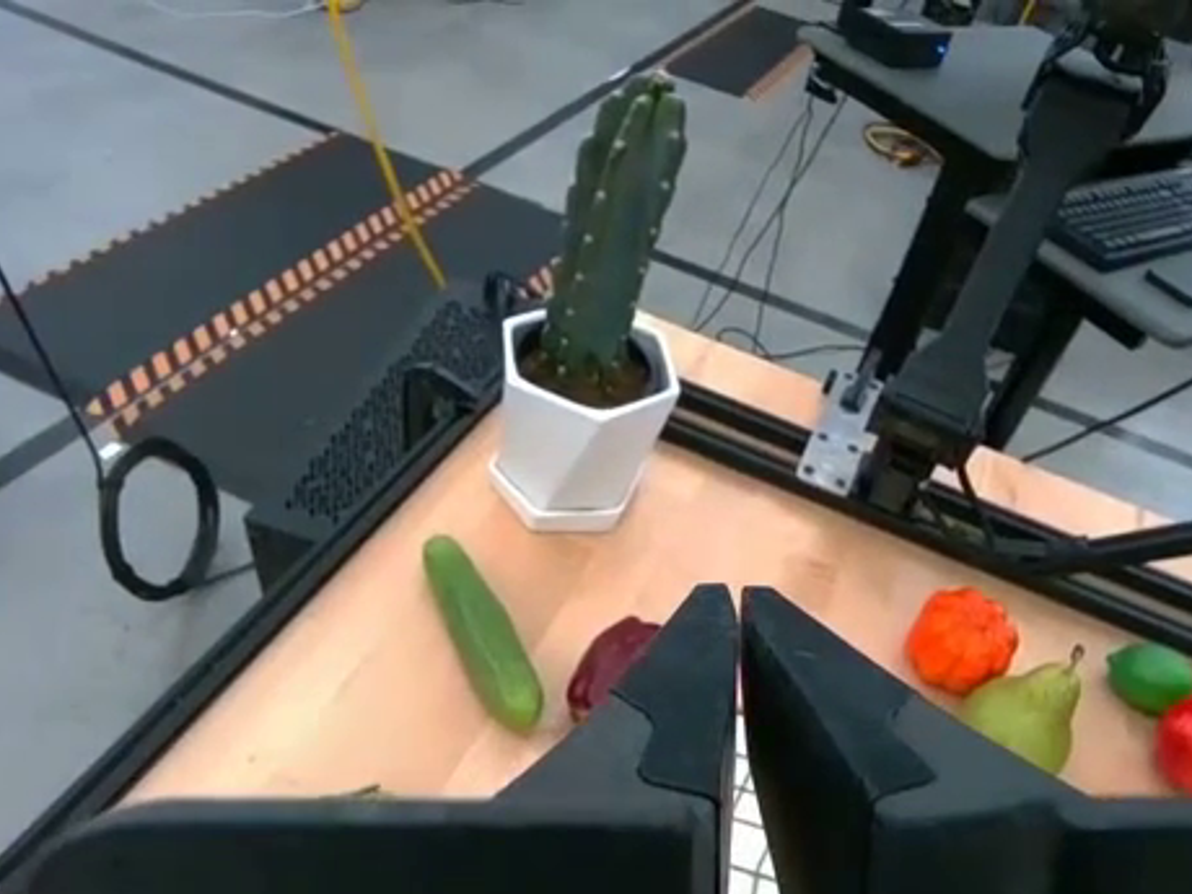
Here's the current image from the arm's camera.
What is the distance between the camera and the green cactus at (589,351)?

About 23.9 in.

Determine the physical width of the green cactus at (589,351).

About 2.2 in.

